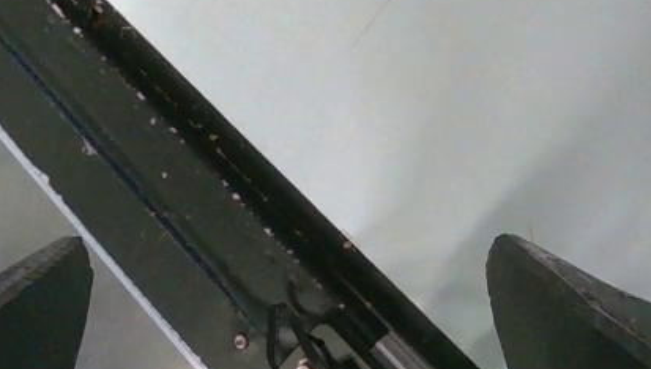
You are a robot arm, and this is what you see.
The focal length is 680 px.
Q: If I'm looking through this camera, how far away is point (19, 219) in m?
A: 0.557 m
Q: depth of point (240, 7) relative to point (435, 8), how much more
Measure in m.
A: 0.056 m
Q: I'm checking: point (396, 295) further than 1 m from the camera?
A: Nope
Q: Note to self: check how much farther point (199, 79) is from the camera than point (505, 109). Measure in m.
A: 0.088 m
